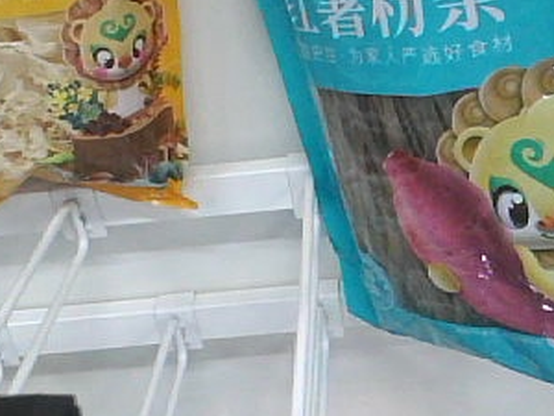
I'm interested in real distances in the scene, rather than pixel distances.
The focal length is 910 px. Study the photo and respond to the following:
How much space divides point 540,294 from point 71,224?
0.28m

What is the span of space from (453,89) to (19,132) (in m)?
0.22

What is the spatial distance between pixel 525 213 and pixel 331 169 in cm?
12.8

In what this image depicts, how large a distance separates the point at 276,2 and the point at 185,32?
0.205ft

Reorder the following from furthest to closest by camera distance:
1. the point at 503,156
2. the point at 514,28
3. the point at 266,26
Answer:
the point at 266,26 → the point at 503,156 → the point at 514,28

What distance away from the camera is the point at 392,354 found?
0.65 meters

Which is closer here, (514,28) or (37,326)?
(514,28)

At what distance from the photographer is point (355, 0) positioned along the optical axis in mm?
409

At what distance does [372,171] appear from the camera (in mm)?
462

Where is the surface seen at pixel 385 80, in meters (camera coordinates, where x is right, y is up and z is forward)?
(0.049, 0.058, 0.418)

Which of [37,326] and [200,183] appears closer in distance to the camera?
[200,183]

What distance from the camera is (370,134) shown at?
448 millimetres

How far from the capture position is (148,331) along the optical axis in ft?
2.00

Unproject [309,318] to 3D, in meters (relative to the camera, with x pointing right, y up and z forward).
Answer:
(0.015, -0.051, 0.417)

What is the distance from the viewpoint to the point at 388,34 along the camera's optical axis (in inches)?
15.87

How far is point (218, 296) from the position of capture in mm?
604

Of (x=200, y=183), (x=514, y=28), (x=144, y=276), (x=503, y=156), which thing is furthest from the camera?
(x=144, y=276)

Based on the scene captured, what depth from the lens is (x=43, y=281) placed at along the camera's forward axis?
61.2 cm

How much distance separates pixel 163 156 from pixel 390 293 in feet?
0.48

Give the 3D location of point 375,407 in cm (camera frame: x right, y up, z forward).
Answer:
(7.4, -15.0, 67.9)

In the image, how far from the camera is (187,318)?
0.60 metres

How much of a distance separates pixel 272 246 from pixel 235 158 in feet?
0.23

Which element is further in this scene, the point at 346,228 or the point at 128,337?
the point at 128,337
